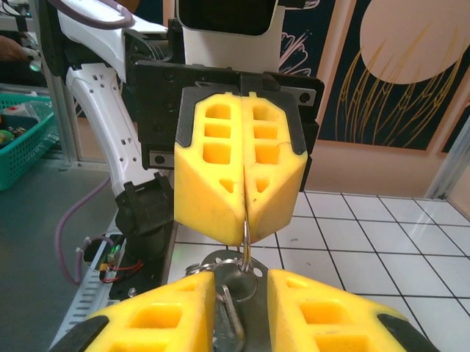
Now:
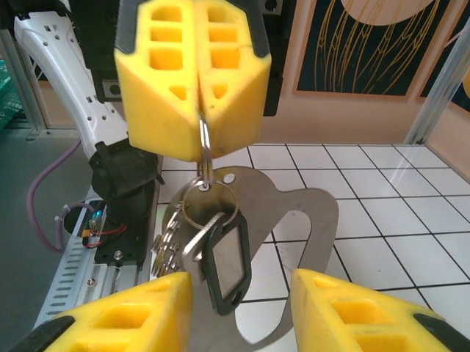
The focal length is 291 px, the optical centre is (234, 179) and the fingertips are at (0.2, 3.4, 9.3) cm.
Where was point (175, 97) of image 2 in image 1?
[224, 189]
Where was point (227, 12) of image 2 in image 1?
[269, 111]
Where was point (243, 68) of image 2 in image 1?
[282, 164]
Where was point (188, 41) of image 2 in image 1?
[236, 138]
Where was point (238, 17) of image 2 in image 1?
[278, 116]
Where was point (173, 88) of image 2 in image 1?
[223, 181]
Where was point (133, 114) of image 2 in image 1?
[182, 196]
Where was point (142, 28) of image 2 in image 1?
[198, 124]
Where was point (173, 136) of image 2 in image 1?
[219, 222]
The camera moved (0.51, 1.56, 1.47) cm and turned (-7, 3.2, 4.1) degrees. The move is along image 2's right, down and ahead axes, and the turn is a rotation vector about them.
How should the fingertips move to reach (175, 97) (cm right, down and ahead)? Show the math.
Match in image 1: (224, 189)
Lens distortion: small
With the camera's turn undone = (224, 189) rotated by (7, -3.2, -4.1) degrees = (207, 155)
Shift in y = 155 - 97 = 58 px
Pixels from centre = 155 - 179 = -24 px
Depth = (focal length * move down - pixels from centre * move ahead) / shift = (291 * 1.56 - (-24) * 1.47) / 58 = (453.96 - (-35.28)) / 58 = 489.24 / 58 = 8.4 cm
Right of the camera = (x - centre x) * depth / focal length = (175 - 234) * 8.4 / 291 = -1.7 cm
Down from the camera = (y - centre y) * depth / focal length = (97 - 179) * 8.4 / 291 = -2.4 cm
Offset = (right, down, depth) - fingertips = (-1.7, -2.4, 8.4) - (0.2, 3.4, 9.3) = (-1.9, -5.8, -0.9) cm
Would closing now pinch that exact spot? no
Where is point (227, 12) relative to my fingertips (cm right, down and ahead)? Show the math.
Match in image 1: (269, 111)
Lens distortion: small
With the camera's turn undone = (269, 111) rotated by (7, -3.2, -4.1) degrees = (247, 71)
Shift in y = 71 - 12 = 59 px
Pixels from centre = 71 - 179 = -108 px
Depth = (focal length * move down - pixels from centre * move ahead) / shift = (291 * 1.56 - (-108) * 1.47) / 59 = (453.96 - (-158.76)) / 59 = 612.72 / 59 = 10.4 cm
Right of the camera = (x - centre x) * depth / focal length = (227 - 234) * 10.4 / 291 = -0.3 cm
Down from the camera = (y - centre y) * depth / focal length = (12 - 179) * 10.4 / 291 = -6.0 cm
Offset = (right, down, depth) - fingertips = (-0.3, -6.0, 10.4) - (0.2, 3.4, 9.3) = (-0.5, -9.4, 1.1) cm
Would closing now pinch that exact spot? no
